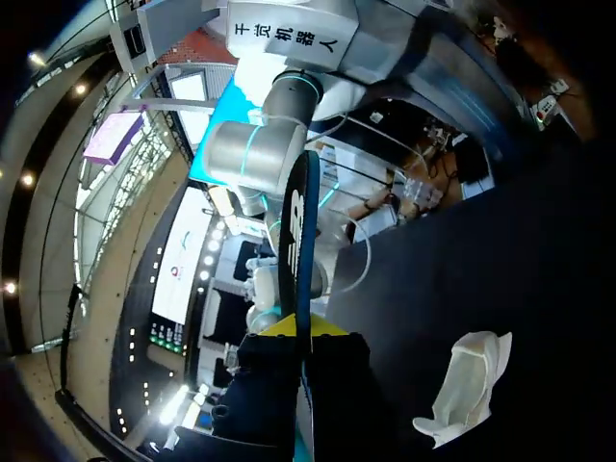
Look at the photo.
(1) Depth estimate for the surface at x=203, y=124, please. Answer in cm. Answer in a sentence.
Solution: The range from the camera to the surface at x=203, y=124 is 268.2 centimeters.
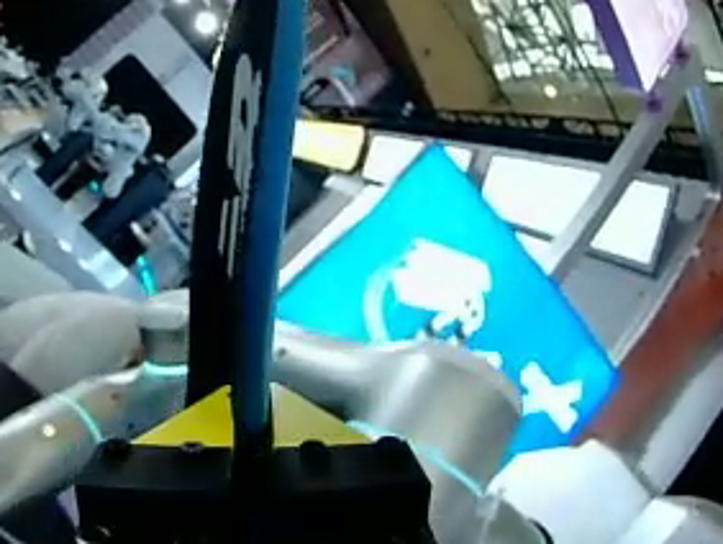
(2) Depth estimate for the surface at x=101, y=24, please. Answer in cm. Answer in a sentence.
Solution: The range from the camera to the surface at x=101, y=24 is 526.8 centimeters.
